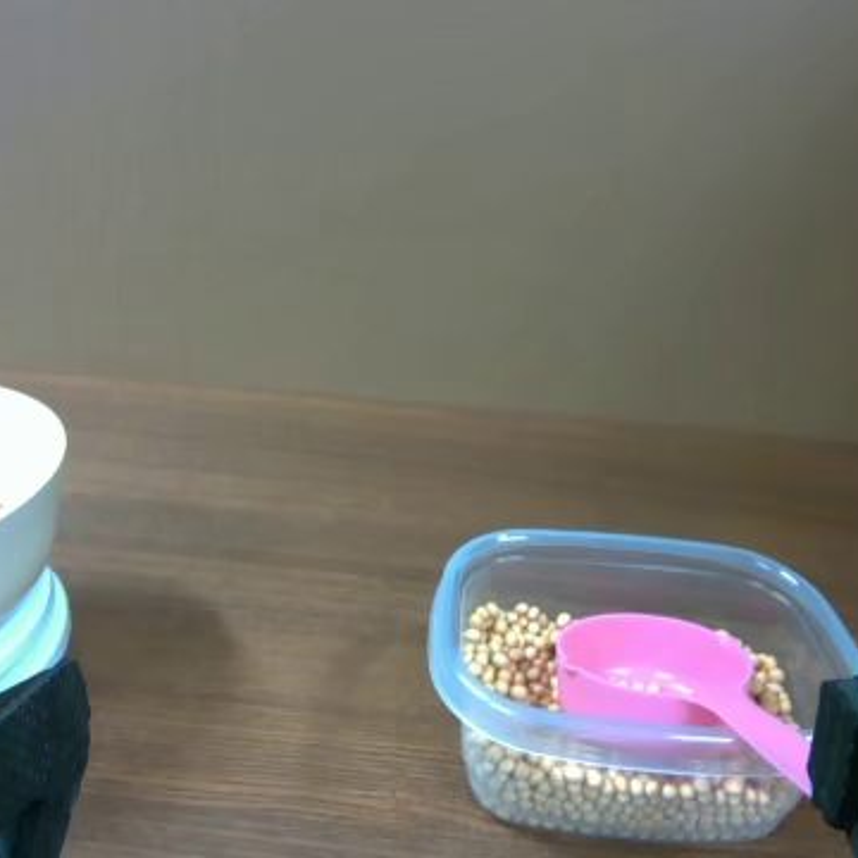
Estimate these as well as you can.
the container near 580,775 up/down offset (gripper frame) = 15 centimeters down
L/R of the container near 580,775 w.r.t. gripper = Right
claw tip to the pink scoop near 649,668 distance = 25 centimeters
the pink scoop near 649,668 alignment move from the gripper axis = 8 centimeters to the right and 15 centimeters down
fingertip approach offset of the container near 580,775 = 12 centimeters
